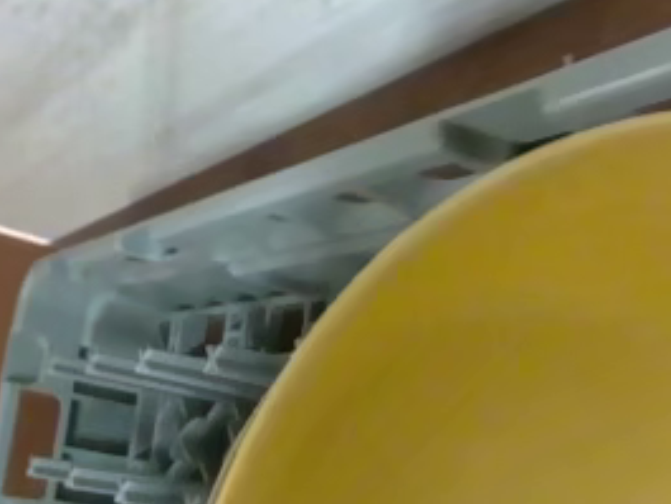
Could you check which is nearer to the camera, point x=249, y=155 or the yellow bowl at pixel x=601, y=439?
That's the yellow bowl at pixel x=601, y=439.

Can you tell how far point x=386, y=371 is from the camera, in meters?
Close to 0.119 m.

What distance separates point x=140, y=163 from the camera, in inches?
Estimated at 20.9 in.

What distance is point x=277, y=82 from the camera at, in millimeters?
I'd say 420 mm.

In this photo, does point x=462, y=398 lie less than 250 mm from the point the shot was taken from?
yep

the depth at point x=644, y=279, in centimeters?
The camera is 12.5 cm from point x=644, y=279.

